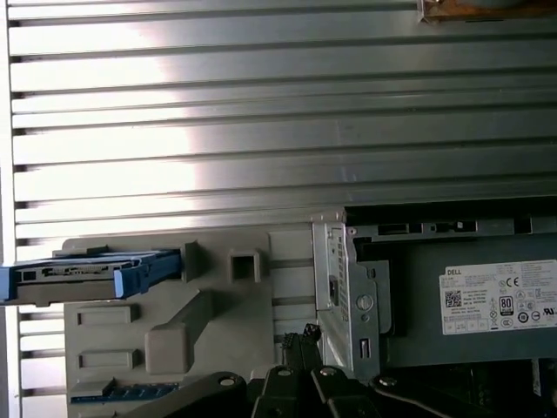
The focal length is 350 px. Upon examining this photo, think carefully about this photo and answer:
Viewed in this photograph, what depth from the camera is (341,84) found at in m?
0.376

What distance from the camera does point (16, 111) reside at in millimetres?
368

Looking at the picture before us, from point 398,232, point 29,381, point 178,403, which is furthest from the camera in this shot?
point 29,381

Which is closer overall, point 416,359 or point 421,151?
point 416,359

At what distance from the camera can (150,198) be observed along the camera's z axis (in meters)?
0.367

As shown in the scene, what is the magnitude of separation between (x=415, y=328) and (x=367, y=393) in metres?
0.122

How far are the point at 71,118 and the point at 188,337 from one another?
284 millimetres

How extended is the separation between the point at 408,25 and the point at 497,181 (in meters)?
0.199

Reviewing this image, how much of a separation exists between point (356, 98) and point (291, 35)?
10.0 cm

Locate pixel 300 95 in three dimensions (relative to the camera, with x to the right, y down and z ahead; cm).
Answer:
(2.4, -12.8, 37.4)

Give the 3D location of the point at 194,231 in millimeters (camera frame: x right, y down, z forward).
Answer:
(-90, 20, 368)

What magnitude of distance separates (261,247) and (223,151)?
110mm

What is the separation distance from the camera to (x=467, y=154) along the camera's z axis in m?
0.376

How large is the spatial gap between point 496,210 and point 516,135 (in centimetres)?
23.5

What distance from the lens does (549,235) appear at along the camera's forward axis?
0.215 m

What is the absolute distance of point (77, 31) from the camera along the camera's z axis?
0.371 m

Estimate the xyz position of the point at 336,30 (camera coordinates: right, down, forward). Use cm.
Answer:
(6.4, -20.0, 37.7)

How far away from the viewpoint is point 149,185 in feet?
1.206

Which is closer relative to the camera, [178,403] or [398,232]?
[178,403]

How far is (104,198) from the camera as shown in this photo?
367mm

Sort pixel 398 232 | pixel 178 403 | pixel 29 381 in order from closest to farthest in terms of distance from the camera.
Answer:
pixel 178 403, pixel 398 232, pixel 29 381

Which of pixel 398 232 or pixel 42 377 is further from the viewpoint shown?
pixel 42 377

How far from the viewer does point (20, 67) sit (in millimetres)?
369
